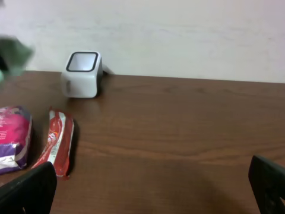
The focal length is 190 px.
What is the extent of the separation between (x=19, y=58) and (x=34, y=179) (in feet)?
0.92

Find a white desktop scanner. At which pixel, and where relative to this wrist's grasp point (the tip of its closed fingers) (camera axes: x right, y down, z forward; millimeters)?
(82, 73), offset (-146, -116, 374)

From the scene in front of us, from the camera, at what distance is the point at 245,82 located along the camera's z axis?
22.86 inches

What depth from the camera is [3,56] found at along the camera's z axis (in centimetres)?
27.7

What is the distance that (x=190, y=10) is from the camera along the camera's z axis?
1.668 feet

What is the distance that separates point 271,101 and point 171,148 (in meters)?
0.33

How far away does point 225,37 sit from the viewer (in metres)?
0.53

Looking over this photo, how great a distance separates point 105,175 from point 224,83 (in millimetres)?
447

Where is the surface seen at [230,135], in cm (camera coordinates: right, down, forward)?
(17.3, 5.5, 37.1)

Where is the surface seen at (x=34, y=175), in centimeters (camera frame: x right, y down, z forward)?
(-4.4, 2.8, 8.0)

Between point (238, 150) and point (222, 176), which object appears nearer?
point (222, 176)

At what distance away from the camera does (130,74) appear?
24.56 inches

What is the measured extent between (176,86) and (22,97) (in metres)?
0.41

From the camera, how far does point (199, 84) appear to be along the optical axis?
22.33 inches

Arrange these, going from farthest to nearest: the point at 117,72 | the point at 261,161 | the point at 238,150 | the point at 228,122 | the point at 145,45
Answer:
the point at 117,72 → the point at 145,45 → the point at 228,122 → the point at 238,150 → the point at 261,161

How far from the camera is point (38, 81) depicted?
58.3 centimetres

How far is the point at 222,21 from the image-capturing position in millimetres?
512

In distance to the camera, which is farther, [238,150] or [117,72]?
[117,72]
